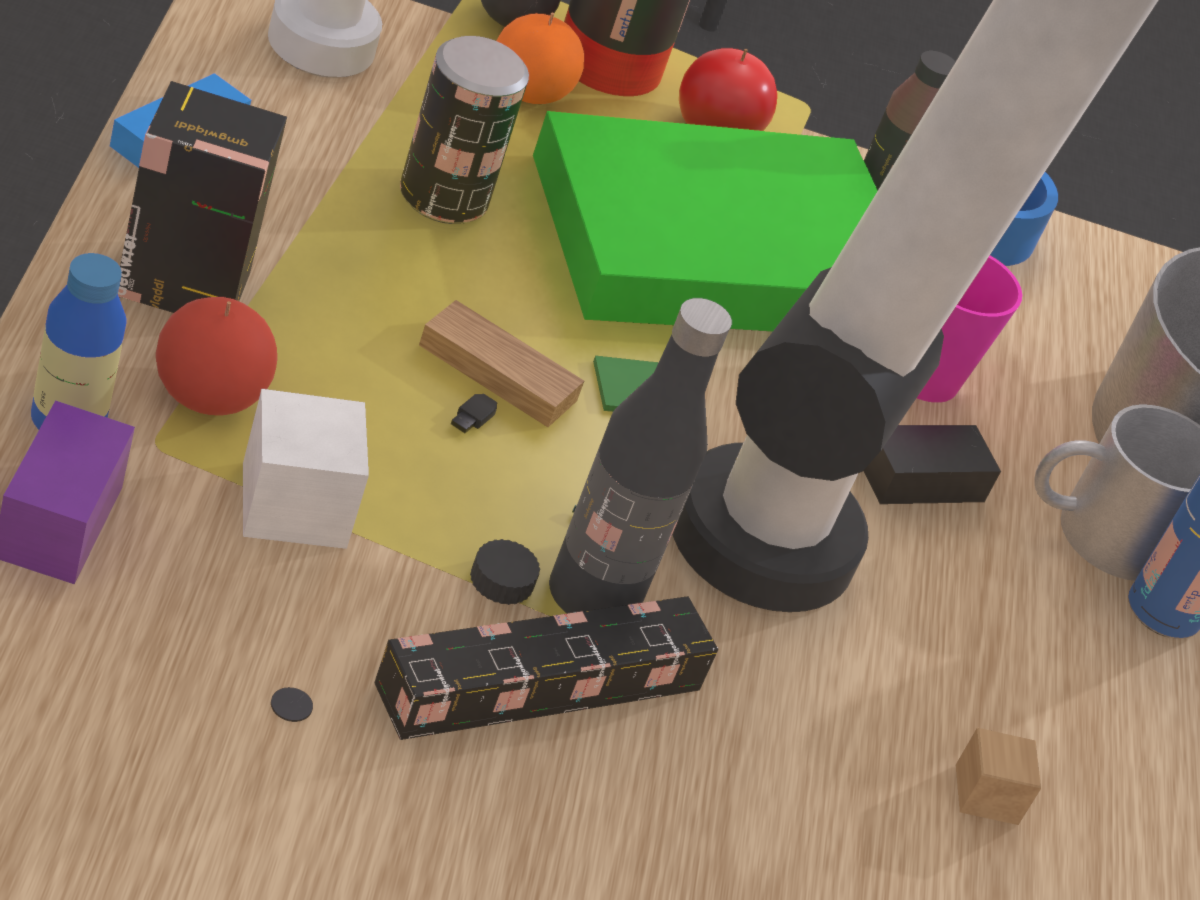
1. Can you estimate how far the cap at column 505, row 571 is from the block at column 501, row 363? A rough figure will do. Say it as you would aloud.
nineteen centimetres
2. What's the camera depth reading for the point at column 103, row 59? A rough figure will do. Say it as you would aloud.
three hundred thirteen centimetres
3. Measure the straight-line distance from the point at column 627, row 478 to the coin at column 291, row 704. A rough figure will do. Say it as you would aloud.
twenty-three centimetres
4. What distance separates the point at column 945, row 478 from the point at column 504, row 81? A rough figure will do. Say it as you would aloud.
forty centimetres
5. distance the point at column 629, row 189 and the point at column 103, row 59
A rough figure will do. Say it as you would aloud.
one hundred fifty-one centimetres
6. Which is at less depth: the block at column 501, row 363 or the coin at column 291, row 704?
the coin
